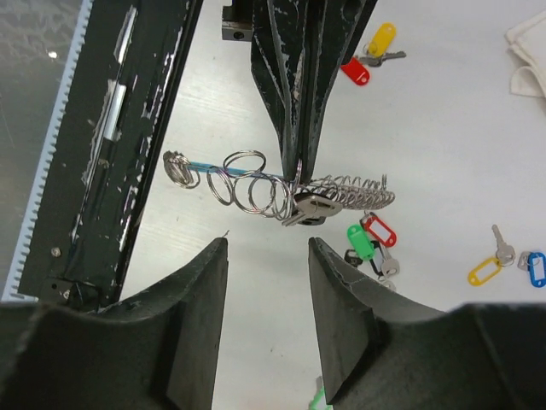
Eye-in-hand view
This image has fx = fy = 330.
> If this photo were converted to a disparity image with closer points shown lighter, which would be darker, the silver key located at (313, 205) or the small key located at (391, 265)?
The small key
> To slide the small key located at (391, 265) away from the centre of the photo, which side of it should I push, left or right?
Left
